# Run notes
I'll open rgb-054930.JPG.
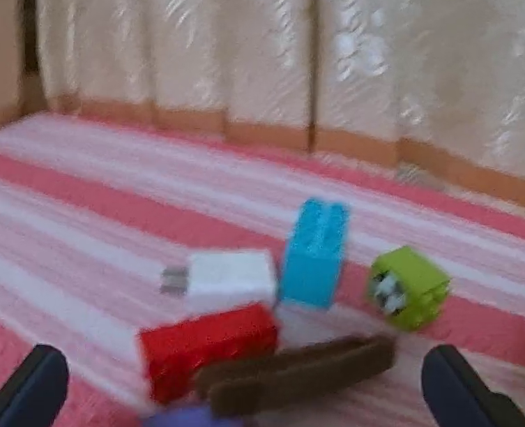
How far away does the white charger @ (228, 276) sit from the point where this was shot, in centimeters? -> 22.9 centimeters
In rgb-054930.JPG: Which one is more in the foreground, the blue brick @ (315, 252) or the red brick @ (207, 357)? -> The red brick
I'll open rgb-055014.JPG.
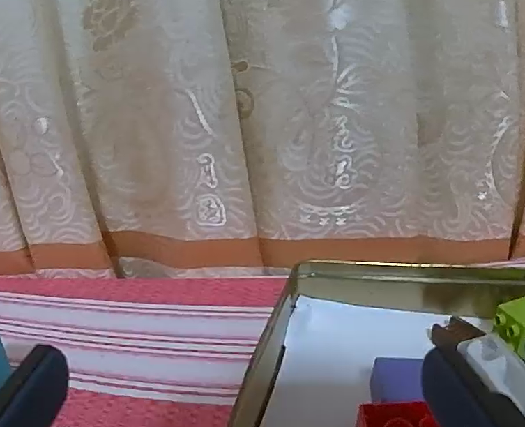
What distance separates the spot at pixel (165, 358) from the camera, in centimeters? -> 28.8 centimeters
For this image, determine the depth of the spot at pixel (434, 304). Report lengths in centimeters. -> 30.6 centimeters
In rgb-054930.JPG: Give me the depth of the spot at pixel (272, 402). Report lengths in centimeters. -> 15.8 centimeters
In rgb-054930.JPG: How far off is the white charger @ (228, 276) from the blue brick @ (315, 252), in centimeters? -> 5.0 centimeters
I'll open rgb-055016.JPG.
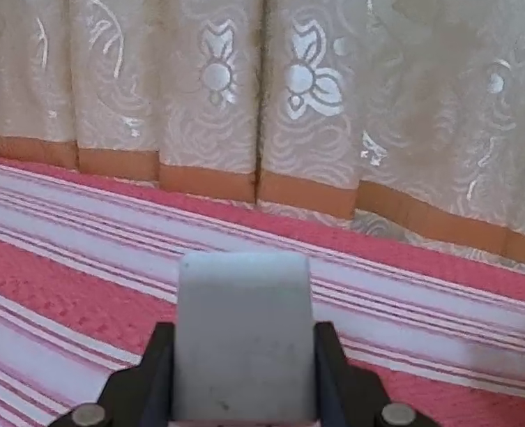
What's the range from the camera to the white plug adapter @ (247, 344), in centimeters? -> 10.4 centimeters
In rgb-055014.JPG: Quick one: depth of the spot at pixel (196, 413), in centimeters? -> 23.5 centimeters
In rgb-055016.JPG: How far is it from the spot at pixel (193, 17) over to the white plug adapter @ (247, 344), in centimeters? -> 29.6 centimeters
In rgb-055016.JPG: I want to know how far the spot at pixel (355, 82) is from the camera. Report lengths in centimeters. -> 32.8 centimeters
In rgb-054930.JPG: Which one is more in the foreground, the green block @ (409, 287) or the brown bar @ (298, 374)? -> The brown bar
